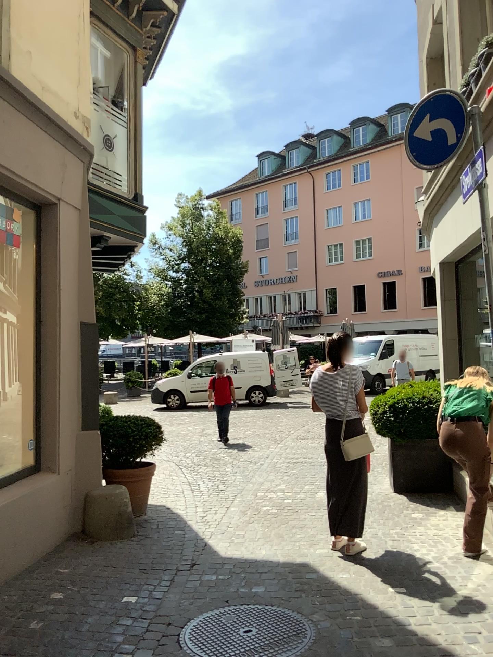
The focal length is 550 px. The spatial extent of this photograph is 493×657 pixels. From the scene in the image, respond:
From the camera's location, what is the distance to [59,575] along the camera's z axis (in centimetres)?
383

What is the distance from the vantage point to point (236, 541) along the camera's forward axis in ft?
14.5

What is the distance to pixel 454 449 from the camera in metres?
3.99

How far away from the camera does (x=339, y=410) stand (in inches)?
167

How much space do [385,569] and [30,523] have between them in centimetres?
255

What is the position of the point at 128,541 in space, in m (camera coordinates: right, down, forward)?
(-0.98, 1.77, 4.49)

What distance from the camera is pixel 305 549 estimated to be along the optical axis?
4.21 metres

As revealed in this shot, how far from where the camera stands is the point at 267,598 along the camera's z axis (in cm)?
332

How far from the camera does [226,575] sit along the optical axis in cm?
372

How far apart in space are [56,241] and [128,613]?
292cm

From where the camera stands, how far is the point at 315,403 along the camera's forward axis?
14.4ft

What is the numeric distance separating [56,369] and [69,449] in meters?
0.69

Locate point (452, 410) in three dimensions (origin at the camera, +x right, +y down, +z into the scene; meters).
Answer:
(1.50, 0.62, 4.00)

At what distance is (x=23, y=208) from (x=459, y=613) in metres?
4.15

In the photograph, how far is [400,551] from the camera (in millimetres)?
3992

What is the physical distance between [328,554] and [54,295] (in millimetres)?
3027

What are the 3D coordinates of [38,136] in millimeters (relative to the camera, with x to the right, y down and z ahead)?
(-1645, -1500, 4293)

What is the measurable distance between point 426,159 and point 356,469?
7.87 feet
